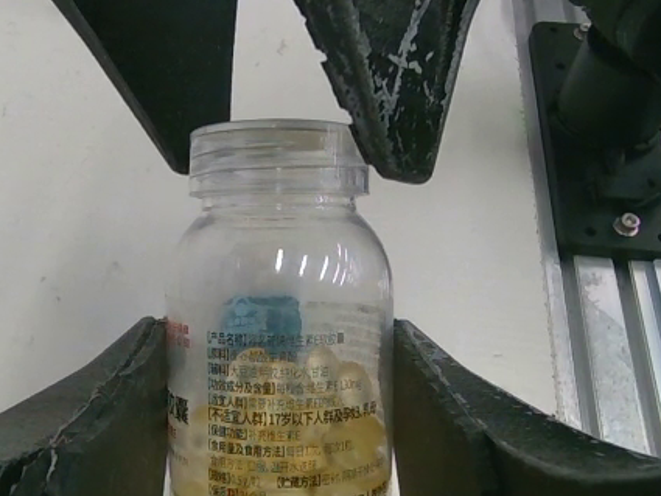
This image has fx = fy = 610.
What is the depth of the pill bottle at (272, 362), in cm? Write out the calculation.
Real span ≈ 4.6 cm
Opposite edges: (170, 362), (391, 362)
Span in the image = 391 - 170 = 221 px
Depth = focal length × real span / span in the image = 610 × 4.6 / 221 = 12.7 cm
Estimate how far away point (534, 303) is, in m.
0.32
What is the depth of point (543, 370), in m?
0.30
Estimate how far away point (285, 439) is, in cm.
11.4
